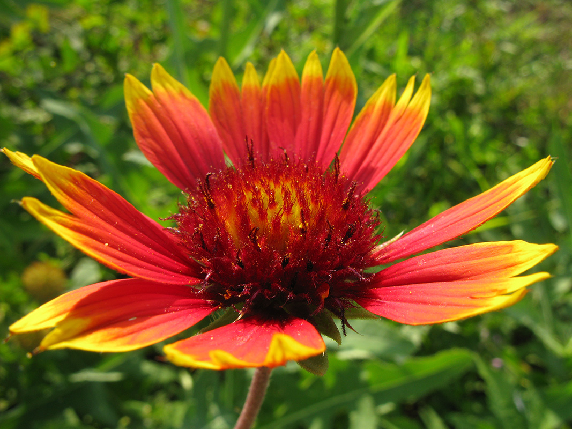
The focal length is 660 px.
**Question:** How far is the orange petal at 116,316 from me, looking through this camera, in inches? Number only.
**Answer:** 2.4

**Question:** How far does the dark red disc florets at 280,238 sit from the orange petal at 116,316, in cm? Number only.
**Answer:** 2.0

